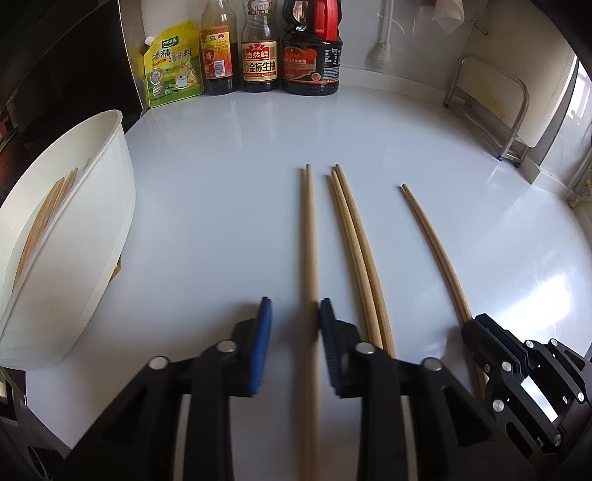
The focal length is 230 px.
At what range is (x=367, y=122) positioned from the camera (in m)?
0.265

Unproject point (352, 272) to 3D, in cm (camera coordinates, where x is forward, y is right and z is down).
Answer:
(14.4, 3.7, 1.6)

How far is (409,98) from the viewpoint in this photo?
36.1 cm

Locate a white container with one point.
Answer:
[74, 229]

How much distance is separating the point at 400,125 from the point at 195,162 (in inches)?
10.92

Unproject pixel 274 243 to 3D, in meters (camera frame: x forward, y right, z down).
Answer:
(0.156, -0.014, -0.003)

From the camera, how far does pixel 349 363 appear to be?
7.2cm

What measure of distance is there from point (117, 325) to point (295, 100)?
1.185 feet

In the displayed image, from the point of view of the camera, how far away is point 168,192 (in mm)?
185

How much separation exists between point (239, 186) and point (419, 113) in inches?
14.01

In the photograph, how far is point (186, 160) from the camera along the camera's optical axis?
0.697ft

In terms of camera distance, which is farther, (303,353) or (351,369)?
(303,353)

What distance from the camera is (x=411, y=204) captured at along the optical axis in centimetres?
18.0

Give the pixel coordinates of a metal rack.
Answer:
(488, 104)

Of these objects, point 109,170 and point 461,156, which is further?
point 461,156

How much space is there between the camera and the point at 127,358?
0.345 feet

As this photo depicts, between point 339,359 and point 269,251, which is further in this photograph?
point 269,251

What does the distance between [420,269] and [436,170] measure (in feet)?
0.473

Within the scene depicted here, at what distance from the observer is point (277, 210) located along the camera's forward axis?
172 mm

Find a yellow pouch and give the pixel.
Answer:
(174, 63)
